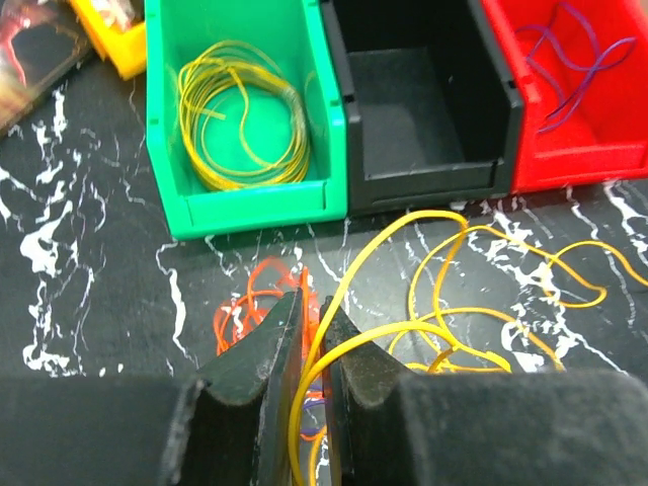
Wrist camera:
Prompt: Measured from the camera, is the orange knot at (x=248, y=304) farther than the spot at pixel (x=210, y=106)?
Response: No

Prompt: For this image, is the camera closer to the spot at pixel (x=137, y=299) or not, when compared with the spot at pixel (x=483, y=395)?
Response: No

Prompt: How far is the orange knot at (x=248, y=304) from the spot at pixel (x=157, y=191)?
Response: Best guess: 0.115 meters.

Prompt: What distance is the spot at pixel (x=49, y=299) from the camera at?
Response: The camera is 0.298 meters from the spot at pixel (x=49, y=299).

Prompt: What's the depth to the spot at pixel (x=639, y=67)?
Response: It's 0.327 meters away.

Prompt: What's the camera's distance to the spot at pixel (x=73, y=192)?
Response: The depth is 0.330 meters.

